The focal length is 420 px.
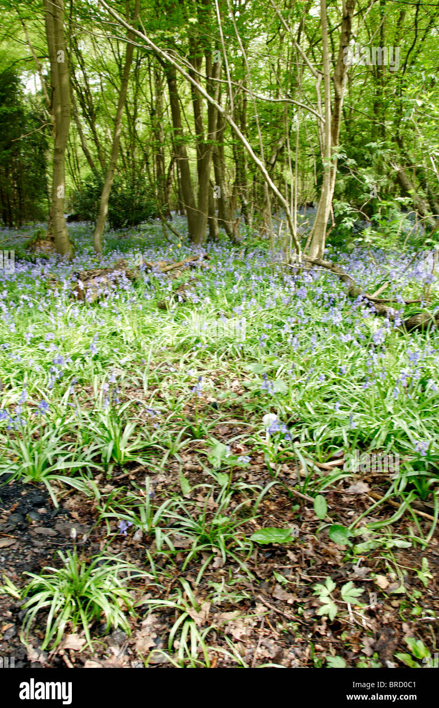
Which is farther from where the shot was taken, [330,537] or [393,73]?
[393,73]

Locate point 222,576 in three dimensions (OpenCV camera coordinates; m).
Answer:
(0.01, 1.05, 2.00)

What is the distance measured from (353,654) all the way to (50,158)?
16462 mm

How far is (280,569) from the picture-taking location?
2046mm

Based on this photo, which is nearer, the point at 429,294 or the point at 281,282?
the point at 429,294

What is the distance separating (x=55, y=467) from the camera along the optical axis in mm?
2425

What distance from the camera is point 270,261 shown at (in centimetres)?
596

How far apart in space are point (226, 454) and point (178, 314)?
2502mm

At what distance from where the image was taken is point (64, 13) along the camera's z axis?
6.60 metres

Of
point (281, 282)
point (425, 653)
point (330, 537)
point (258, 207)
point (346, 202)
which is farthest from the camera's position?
point (258, 207)

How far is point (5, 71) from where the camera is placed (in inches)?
445

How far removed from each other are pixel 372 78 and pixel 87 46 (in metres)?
12.6

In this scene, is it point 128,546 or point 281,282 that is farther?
point 281,282

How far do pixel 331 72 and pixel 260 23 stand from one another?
329cm

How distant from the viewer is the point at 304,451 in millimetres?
2555

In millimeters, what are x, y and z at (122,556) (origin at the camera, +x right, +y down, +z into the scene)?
(-480, 997, 2096)

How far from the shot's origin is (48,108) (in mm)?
7757

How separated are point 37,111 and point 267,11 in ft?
29.0

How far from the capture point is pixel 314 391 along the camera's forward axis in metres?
3.02

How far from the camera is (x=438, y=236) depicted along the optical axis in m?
5.82

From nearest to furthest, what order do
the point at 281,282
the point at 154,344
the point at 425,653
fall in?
the point at 425,653 → the point at 154,344 → the point at 281,282

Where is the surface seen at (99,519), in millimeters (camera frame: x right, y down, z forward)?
(-636, 875, 2257)

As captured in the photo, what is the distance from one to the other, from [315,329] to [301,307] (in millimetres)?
536
